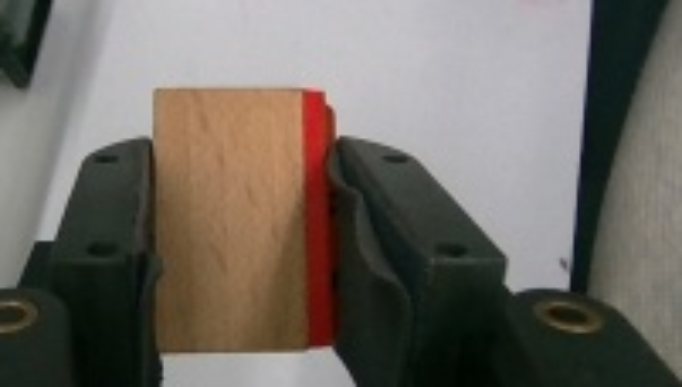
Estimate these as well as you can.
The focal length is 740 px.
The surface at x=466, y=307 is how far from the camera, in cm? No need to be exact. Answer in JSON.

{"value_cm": 8}

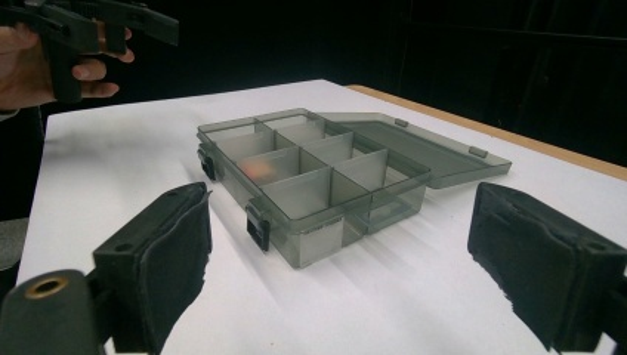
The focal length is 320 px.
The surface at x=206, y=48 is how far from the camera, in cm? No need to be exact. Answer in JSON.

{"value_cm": 80}

